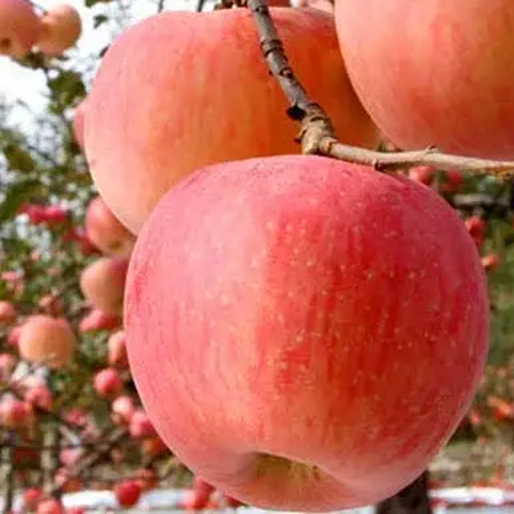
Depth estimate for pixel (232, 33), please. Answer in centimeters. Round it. 45
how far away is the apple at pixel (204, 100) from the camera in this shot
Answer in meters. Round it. 0.44
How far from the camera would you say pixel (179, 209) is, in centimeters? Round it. 39
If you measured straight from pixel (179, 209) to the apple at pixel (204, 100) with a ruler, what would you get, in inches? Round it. 2
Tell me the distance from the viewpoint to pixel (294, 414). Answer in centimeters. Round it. 37
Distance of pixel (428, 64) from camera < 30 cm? no
